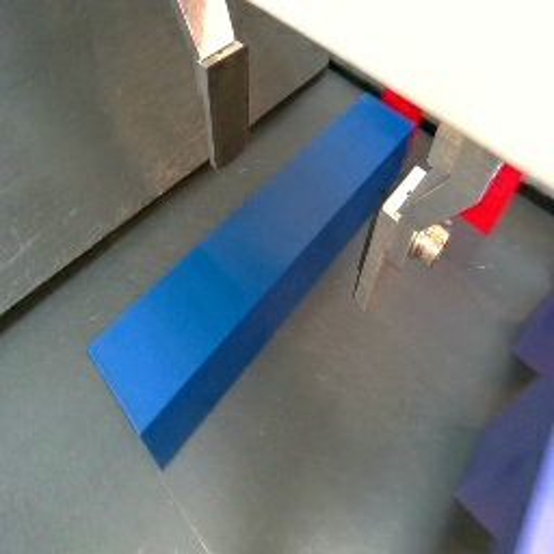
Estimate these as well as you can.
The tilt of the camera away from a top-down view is 38 degrees.
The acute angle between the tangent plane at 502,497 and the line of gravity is 1 degree.
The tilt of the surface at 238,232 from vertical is 90 degrees.
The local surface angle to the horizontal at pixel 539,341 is 86 degrees.
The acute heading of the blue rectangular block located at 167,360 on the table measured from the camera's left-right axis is 47 degrees.
